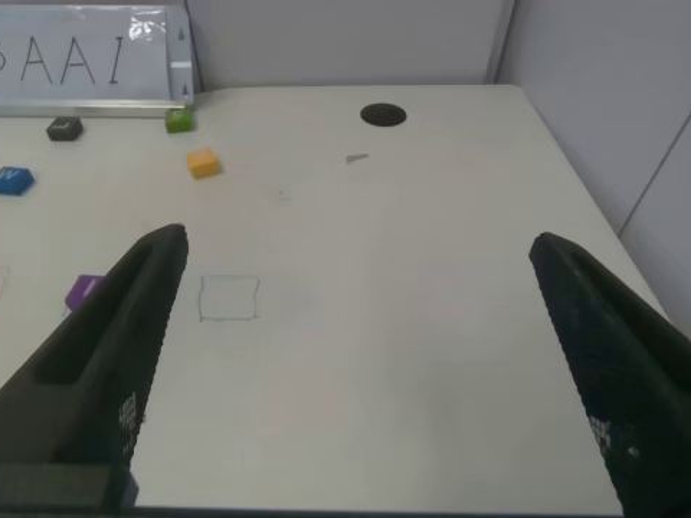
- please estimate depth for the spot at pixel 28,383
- 2.9 in
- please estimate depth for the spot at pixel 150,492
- 11.0 in
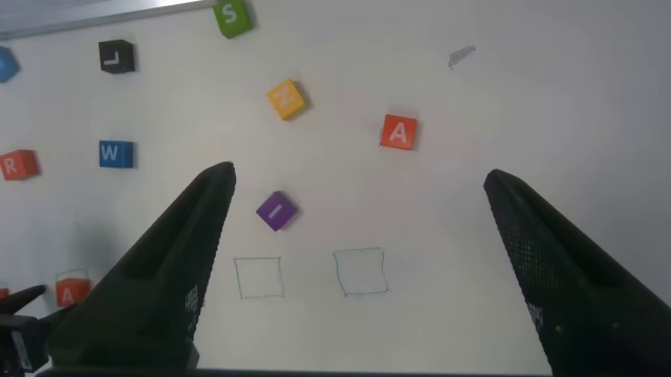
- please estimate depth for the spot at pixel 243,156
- 14.2 in
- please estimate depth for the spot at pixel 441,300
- 13.5 in
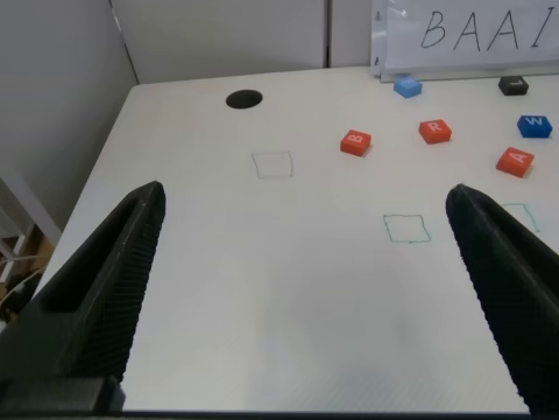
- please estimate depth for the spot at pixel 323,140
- 20.0 in
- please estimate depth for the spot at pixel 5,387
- 2.4 in
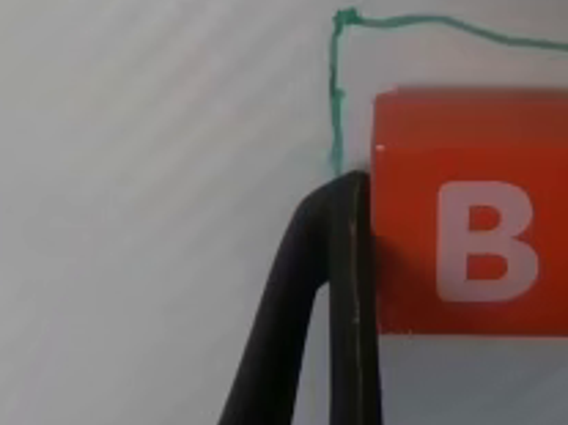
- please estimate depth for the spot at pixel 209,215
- 5.2 in
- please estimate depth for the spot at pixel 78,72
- 5.0 in
